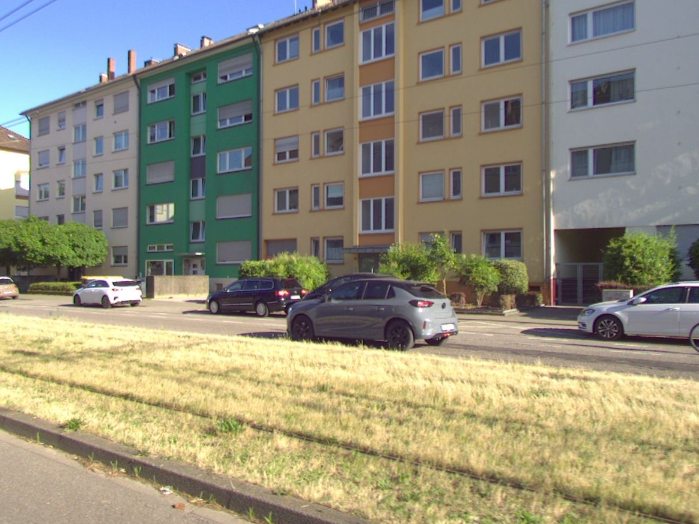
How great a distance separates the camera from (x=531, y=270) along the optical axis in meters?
26.2

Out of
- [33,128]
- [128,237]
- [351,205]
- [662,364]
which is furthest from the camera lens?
[33,128]

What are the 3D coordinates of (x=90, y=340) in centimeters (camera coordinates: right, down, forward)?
(-474, 140, 1066)

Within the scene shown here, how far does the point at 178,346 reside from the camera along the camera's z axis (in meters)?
10.4

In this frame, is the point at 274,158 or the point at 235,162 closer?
the point at 274,158

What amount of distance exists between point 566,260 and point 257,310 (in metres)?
13.8

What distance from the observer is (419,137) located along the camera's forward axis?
1157 inches

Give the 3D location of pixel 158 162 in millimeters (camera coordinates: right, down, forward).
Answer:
(-13328, -6758, 40819)

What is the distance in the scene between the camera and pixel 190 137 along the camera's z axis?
39.7m

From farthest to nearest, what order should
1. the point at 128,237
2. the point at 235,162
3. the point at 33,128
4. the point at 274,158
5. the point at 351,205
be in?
1. the point at 33,128
2. the point at 128,237
3. the point at 235,162
4. the point at 274,158
5. the point at 351,205

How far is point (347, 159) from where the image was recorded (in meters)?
31.7

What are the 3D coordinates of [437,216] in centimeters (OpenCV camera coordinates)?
(412, -207, 2870)

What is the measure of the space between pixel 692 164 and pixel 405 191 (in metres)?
11.9

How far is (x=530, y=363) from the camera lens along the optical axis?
10.3 metres

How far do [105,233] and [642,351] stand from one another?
1570 inches

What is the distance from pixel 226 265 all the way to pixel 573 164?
821 inches

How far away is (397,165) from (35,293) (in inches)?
1088

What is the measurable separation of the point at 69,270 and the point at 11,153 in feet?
86.1

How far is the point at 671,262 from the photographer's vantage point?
20949 mm

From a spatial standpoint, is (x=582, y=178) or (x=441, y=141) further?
(x=441, y=141)

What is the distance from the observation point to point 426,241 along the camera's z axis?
95.6 feet

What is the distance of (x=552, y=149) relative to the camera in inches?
1014
